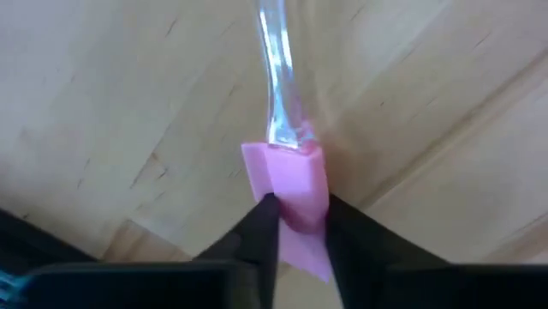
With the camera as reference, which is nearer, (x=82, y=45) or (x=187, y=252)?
(x=82, y=45)

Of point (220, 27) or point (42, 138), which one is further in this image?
point (42, 138)

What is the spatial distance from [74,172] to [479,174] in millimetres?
143

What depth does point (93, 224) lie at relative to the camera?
4.62 inches

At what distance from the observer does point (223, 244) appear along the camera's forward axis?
0.218 feet

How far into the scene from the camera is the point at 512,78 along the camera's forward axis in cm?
7.4

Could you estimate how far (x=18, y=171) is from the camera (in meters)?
0.11

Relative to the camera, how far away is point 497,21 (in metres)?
0.07

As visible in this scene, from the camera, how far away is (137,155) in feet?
0.32

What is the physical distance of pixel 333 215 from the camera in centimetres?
8.8

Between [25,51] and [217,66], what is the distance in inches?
2.32

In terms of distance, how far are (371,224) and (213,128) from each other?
0.06 meters

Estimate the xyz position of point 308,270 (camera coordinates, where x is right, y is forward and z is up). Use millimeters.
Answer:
(12, 107, -44)

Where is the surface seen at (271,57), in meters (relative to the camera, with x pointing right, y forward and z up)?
(-0.002, 0.076, 0.027)

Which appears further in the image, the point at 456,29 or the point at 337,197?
the point at 337,197

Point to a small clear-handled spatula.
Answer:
[287, 175]

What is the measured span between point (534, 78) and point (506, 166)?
1.09 inches

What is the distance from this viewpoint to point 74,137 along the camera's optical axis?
9.6 cm
